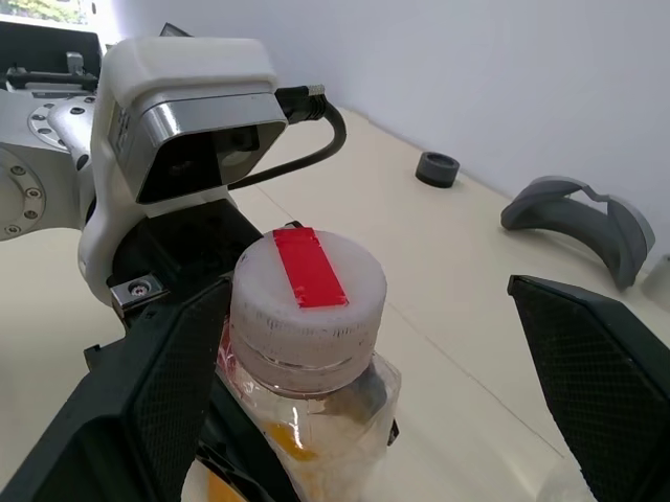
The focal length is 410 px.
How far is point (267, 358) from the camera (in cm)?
9.9
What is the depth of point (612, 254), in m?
0.47
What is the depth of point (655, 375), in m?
0.06
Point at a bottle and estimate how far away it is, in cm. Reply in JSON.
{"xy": [300, 366], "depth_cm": 9.8}
